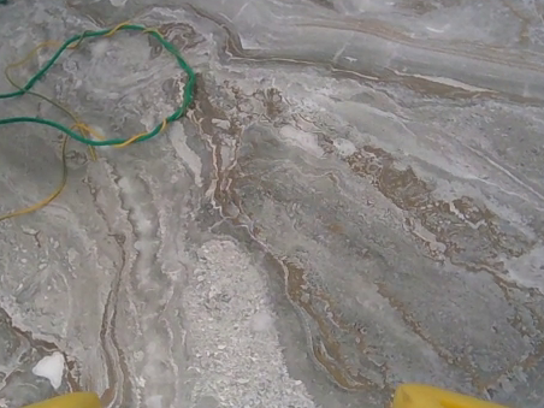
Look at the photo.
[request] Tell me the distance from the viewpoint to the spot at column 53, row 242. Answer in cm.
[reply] approximately 31 cm
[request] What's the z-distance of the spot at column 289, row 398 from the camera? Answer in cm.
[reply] approximately 24 cm
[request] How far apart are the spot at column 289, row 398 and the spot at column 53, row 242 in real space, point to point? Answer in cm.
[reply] approximately 19 cm
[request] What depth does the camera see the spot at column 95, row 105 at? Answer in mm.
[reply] approximately 381 mm
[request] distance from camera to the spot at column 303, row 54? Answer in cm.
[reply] approximately 39 cm
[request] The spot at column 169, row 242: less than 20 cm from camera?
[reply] no
